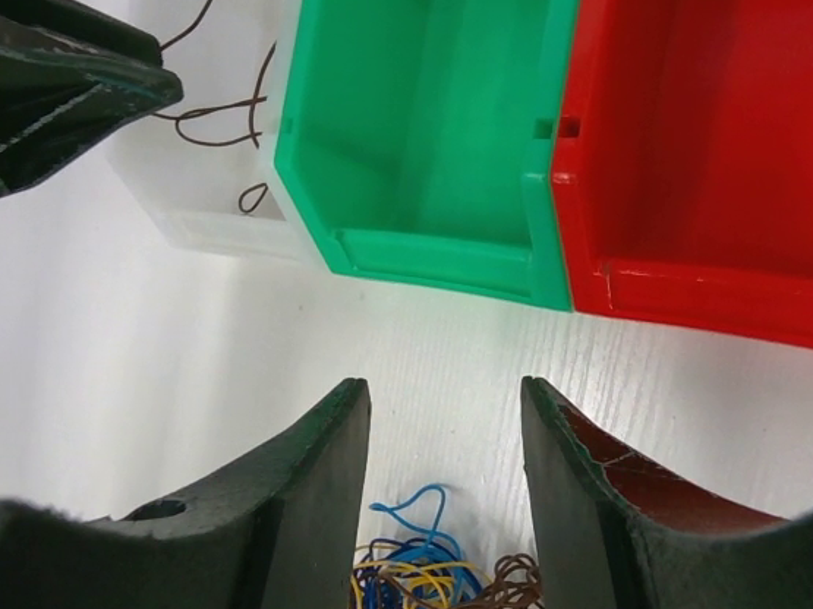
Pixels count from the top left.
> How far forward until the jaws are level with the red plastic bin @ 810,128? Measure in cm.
12.3 cm
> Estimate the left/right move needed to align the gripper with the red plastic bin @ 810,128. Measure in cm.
right: 13.8 cm
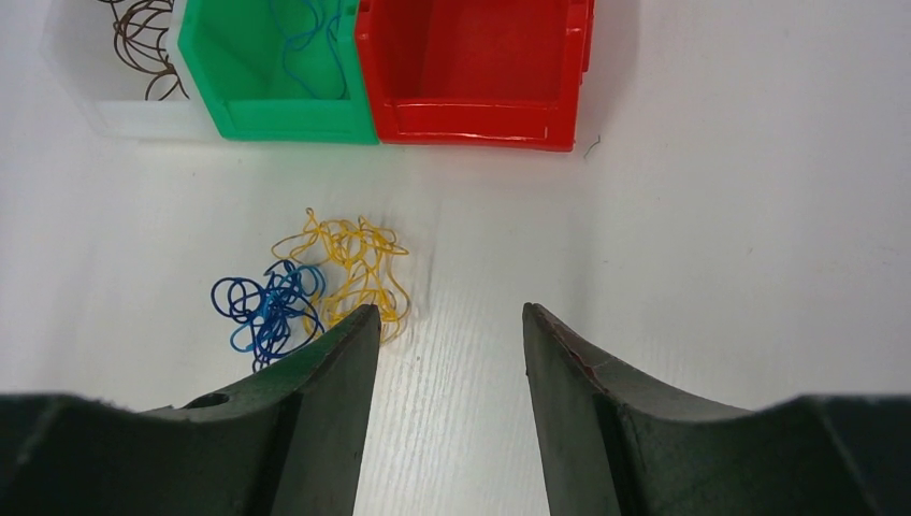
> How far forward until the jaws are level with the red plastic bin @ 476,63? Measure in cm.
21.9 cm
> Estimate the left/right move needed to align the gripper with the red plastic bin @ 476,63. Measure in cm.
right: 1.7 cm
